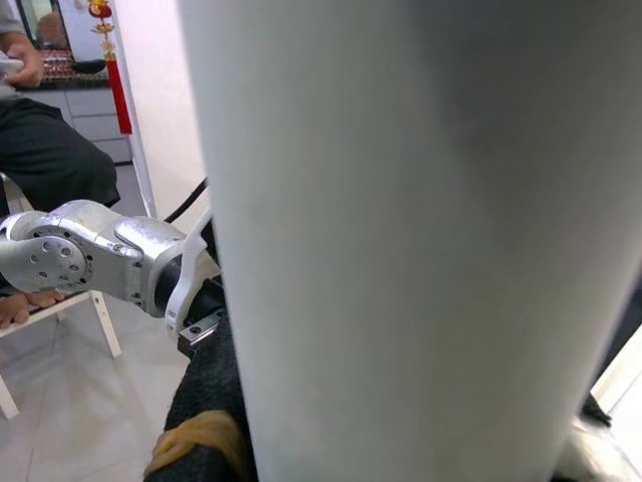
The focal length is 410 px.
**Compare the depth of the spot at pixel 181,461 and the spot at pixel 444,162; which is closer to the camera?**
The spot at pixel 444,162.

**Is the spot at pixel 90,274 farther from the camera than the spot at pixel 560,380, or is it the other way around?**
The spot at pixel 90,274.

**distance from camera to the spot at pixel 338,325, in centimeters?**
5.1cm.

